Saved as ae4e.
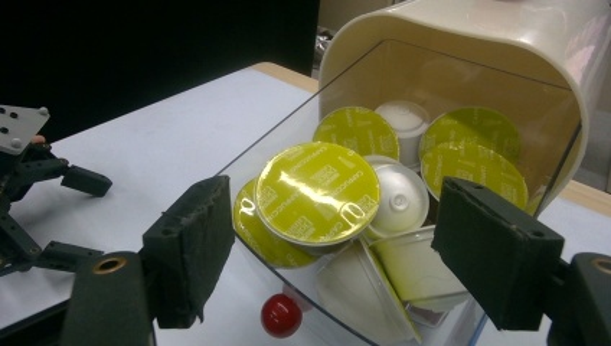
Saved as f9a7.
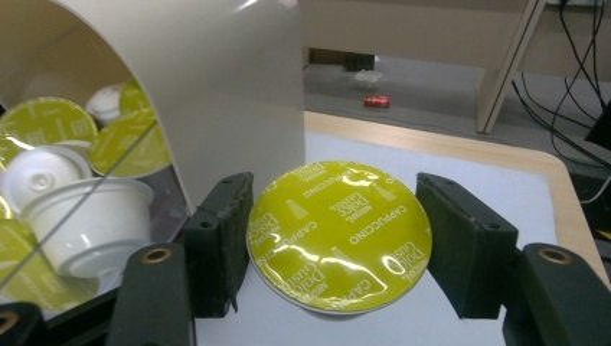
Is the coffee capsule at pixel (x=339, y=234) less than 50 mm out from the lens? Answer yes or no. no
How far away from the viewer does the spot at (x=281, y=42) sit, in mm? 216
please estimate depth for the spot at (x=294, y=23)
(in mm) 227
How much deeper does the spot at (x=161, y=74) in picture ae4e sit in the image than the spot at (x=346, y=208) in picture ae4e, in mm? 881
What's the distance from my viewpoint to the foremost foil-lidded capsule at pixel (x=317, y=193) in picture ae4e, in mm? 129
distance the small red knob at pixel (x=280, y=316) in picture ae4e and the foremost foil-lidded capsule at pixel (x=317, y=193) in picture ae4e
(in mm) 51
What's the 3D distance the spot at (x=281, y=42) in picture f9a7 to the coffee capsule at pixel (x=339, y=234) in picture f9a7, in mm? 170
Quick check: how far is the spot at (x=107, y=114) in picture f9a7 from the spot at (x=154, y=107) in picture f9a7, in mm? 85
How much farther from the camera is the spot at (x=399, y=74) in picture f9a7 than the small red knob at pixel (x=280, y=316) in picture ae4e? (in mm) 1992
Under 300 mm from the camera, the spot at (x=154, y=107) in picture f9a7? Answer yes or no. yes
